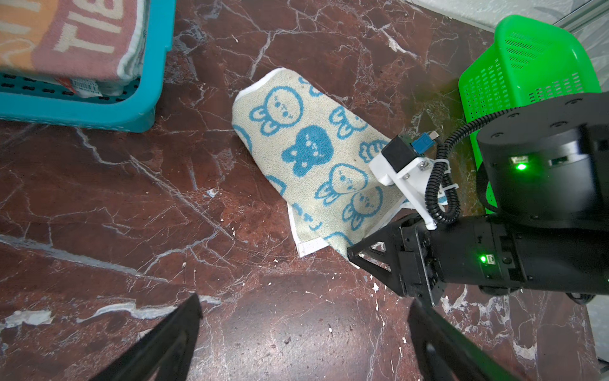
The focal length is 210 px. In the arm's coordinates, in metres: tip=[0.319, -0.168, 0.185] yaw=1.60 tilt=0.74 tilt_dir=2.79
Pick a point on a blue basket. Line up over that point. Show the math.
Blue basket: at (75, 110)
Going straight down, the gripper lands at: (254, 266)
Error right in the image: about -0.131 m
Error up in the image: about 0.107 m
Image right, in the arm's axes = (cos(yaw), sin(yaw)) = (cos(1.60), sin(1.60)) = (-0.029, 1.000)
Image up, in the arm's axes = (-sin(yaw), cos(yaw)) = (-1.000, -0.029)
Move = error right * image right + error up * image up = -0.131 * (-0.029, 1.000) + 0.107 * (-1.000, -0.029) = (-0.103, -0.134) m
Target = tip + move = (0.319, -0.168) + (-0.103, -0.134) = (0.216, -0.302) m
Distance to move = sqrt((-0.103)^2 + (-0.134)^2) = 0.169 m
Lined up to begin with (within 0.02 m)? 0.169 >= 0.02, so no
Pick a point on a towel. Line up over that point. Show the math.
Towel: at (311, 144)
Going straight down, the gripper lands at: (254, 266)
Error right in the image: about 0.066 m
Error up in the image: about 0.144 m
Image right, in the arm's axes = (cos(yaw), sin(yaw)) = (cos(1.60), sin(1.60)) = (-0.029, 1.000)
Image up, in the arm's axes = (-sin(yaw), cos(yaw)) = (-1.000, -0.029)
Move = error right * image right + error up * image up = 0.066 * (-0.029, 1.000) + 0.144 * (-1.000, -0.029) = (-0.146, 0.062) m
Target = tip + move = (0.319, -0.168) + (-0.146, 0.062) = (0.173, -0.106) m
Distance to move = sqrt((-0.146)^2 + 0.062^2) = 0.159 m
Lined up to begin with (within 0.02 m)? 0.159 >= 0.02, so no
